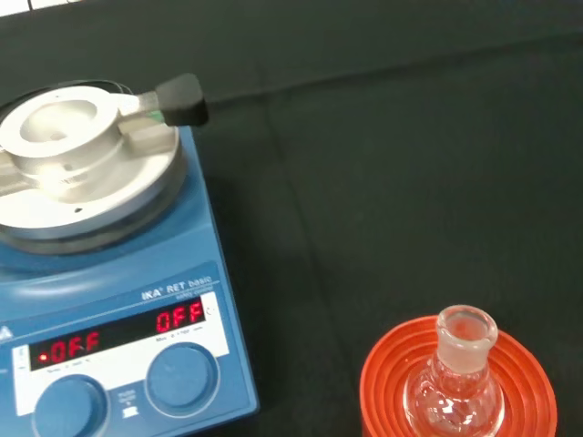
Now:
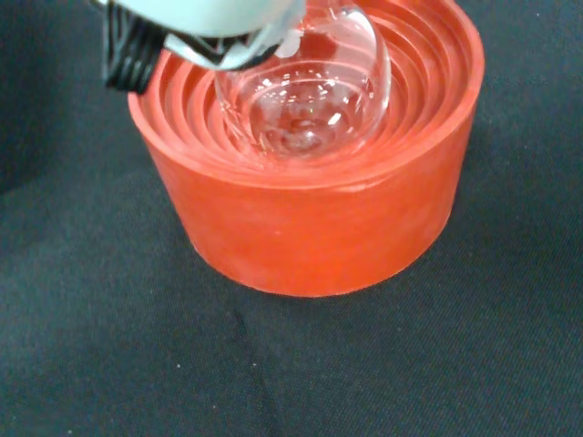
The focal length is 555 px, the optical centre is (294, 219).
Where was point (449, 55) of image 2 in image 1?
[537, 402]
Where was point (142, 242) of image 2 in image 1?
out of view
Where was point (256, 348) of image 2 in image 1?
out of view
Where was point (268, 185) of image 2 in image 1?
out of view
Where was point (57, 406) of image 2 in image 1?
out of view
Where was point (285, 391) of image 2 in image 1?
out of view
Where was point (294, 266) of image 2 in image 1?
out of view
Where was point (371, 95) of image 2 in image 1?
[492, 420]
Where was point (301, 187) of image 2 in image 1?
out of view
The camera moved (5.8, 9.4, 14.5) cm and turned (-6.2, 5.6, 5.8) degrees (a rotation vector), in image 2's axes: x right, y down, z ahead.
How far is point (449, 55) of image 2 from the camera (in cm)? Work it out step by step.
Same point in image 1: (537, 402)
Lens distortion: small
With the camera's turn undone = (537, 402) rotated by (6.2, -5.6, -5.8) degrees = (482, 311)
Parallax in y = 311 − 55 = 256 px
Pixels from centre = 311 − 219 = 92 px
Depth = (focal length × move down − pixels from centre × move ahead) / parallax = (555 × 9.4 − 92 × 14.5) / 256 = (5217 − 1334) / 256 = 3883 / 256 = 15.2 cm
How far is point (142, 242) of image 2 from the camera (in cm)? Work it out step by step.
Same point in image 1: out of view, so can't triangulate
Estimated depth ≈ 18.0 cm
